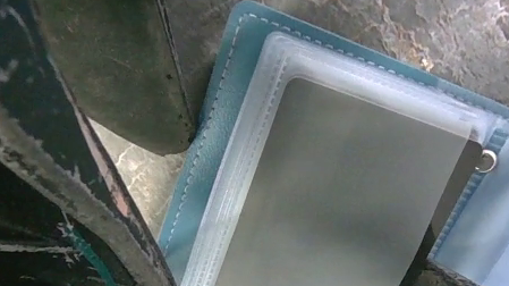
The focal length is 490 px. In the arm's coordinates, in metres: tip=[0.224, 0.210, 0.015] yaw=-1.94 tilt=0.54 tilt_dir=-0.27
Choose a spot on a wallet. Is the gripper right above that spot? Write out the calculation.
Wallet: at (364, 171)
Spot straight below the gripper: (271, 268)
Offset right in the image ≈ 0.026 m
Offset up in the image ≈ 0.034 m
Image right, in the arm's axes = (cos(yaw), sin(yaw)) = (cos(-1.94), sin(-1.94)) = (-0.361, -0.933)
Image up, in the arm's axes = (-sin(yaw), cos(yaw)) = (0.933, -0.361)
Move = offset right × image right + offset up × image up = 0.026 × (-0.361, -0.933) + 0.034 × (0.933, -0.361) = (0.022, -0.037) m
Target = tip + move = (0.224, 0.210) + (0.022, -0.037) = (0.246, 0.173) m
Length of the move = √(0.022² + (-0.037)²) = 0.043 m
Lined up (within 0.02 m)? 0.043 ≥ 0.02, so no
